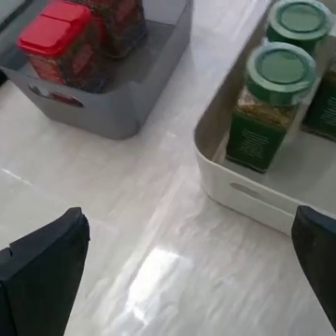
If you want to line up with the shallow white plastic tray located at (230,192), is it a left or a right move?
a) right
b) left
a
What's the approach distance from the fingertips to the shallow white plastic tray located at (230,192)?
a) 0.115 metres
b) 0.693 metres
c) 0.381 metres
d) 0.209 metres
a
